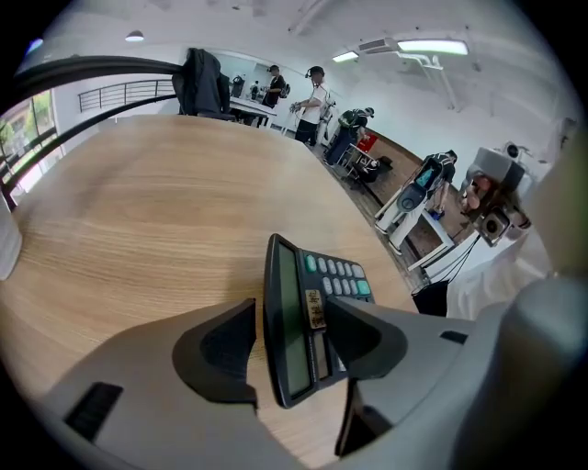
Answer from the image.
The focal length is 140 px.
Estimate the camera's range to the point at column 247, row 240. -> About 6.2 in
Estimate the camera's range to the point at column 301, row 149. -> About 20.4 in
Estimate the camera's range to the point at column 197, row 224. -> About 5.6 in
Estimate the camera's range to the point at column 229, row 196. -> About 7.5 in
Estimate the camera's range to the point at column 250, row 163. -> About 10.9 in
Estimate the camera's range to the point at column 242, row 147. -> About 12.5 in
